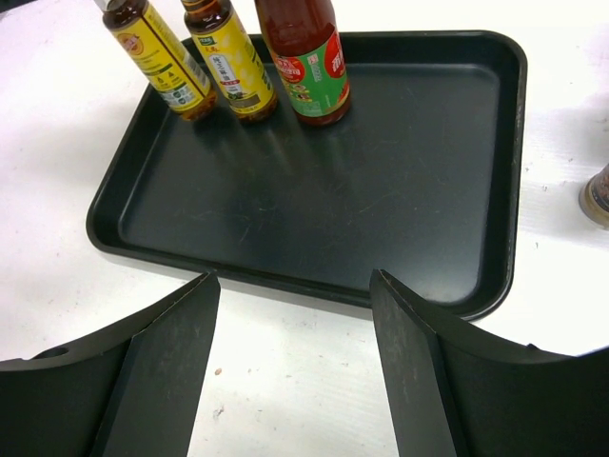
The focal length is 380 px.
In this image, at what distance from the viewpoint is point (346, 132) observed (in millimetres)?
325

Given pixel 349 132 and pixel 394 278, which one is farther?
pixel 349 132

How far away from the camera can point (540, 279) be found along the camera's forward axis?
0.803 ft

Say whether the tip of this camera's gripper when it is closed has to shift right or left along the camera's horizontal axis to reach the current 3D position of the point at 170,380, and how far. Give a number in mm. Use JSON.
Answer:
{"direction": "left", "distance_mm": 31}

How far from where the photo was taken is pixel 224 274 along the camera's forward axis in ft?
0.911

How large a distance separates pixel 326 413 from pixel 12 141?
46.3cm

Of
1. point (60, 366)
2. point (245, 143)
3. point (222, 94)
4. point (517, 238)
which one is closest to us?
point (60, 366)

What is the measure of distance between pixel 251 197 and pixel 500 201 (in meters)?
0.194

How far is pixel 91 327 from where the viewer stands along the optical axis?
31.3 centimetres

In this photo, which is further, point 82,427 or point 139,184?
point 139,184

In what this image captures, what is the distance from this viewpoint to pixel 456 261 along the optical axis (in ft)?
0.857

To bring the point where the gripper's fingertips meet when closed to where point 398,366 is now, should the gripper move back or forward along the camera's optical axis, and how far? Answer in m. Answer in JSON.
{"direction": "back", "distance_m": 0.042}

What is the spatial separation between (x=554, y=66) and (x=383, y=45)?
0.140 m

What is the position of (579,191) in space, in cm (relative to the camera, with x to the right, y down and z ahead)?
(19.2, -2.8, 26.0)

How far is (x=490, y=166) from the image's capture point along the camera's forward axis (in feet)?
0.925

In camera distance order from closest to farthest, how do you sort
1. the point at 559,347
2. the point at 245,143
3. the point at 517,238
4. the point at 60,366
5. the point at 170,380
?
the point at 60,366 < the point at 170,380 < the point at 559,347 < the point at 517,238 < the point at 245,143

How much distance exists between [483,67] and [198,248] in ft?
0.941

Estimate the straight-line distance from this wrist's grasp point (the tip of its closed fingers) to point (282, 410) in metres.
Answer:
0.146

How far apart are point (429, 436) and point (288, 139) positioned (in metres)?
0.291

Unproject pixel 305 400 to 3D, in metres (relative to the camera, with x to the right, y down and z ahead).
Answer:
(0.000, 0.114, 0.252)

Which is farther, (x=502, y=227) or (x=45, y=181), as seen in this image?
(x=45, y=181)

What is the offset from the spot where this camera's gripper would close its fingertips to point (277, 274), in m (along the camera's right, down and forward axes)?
(-0.017, 0.014, 0.141)

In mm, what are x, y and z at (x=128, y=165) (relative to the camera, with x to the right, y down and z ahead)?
(-169, -64, 356)

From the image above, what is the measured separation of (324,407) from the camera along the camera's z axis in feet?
0.811

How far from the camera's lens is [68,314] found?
32.4cm

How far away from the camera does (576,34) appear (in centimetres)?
30.8

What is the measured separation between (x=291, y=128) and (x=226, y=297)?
0.162 meters
